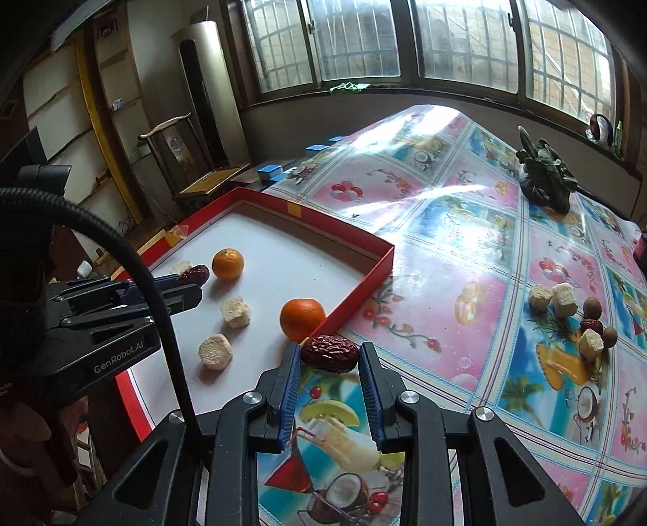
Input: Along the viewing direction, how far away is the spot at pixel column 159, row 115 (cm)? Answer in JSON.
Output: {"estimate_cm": 119.0}
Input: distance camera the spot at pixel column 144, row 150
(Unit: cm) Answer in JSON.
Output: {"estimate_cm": 122.0}
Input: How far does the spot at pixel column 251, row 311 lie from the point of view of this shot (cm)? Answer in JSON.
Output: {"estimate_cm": 21.5}
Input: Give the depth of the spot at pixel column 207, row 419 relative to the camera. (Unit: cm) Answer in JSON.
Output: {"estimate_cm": 6.8}
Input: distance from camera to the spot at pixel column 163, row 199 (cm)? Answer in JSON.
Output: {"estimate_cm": 151.7}
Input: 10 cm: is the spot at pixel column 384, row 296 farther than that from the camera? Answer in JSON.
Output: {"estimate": true}
